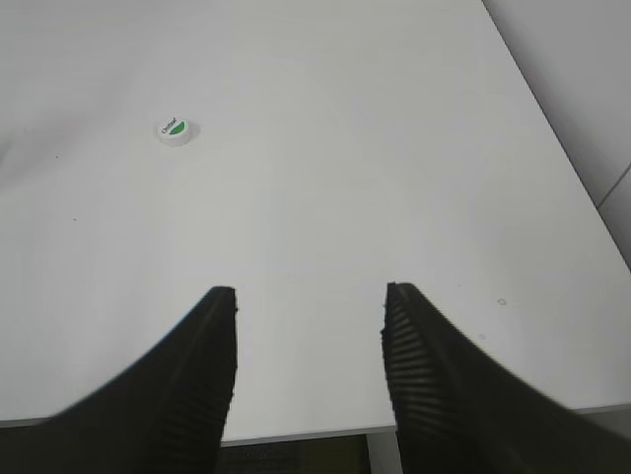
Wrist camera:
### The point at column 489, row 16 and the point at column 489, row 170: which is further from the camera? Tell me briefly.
The point at column 489, row 16, by depth.

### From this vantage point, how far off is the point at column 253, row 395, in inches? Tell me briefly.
Around 13.2 in.

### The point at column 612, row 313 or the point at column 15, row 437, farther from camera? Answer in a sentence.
That would be the point at column 612, row 313.

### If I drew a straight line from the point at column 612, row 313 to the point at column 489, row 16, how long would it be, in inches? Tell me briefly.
roughly 16.2 in

